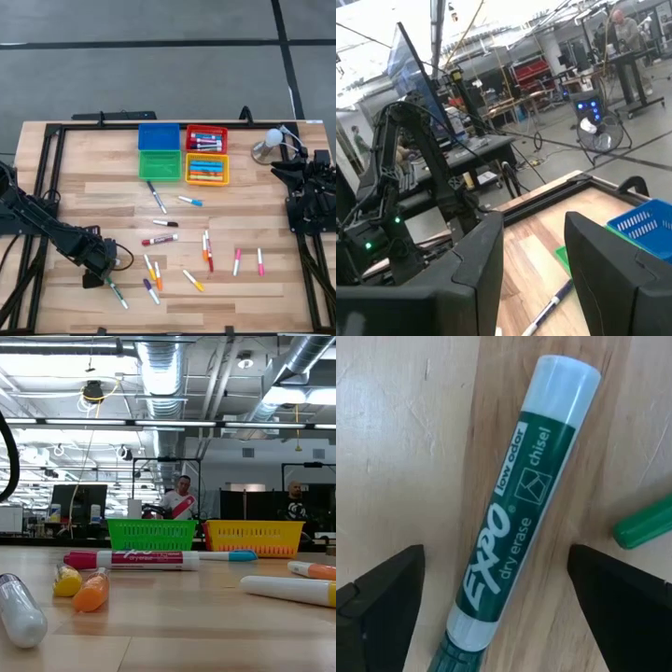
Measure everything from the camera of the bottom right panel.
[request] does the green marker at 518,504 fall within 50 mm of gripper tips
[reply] yes
